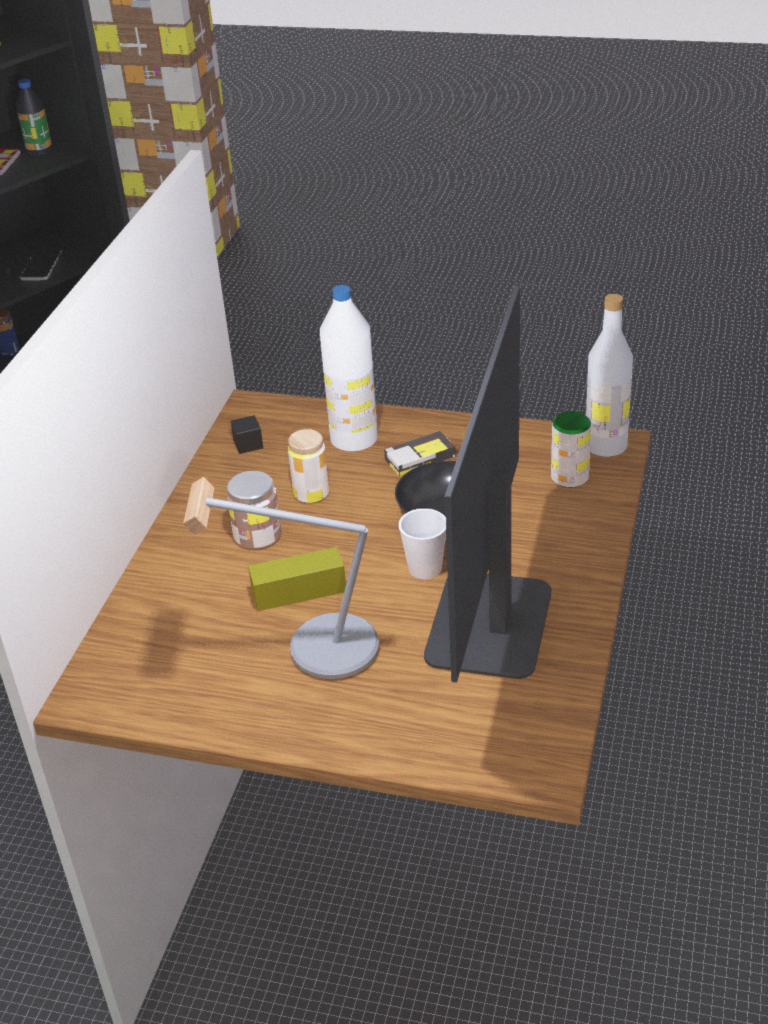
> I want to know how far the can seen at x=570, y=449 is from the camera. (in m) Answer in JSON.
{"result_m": 2.36}
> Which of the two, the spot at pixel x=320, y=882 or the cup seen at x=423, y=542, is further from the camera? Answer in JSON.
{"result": "spot at pixel x=320, y=882"}
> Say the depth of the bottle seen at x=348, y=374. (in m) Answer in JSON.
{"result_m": 2.43}
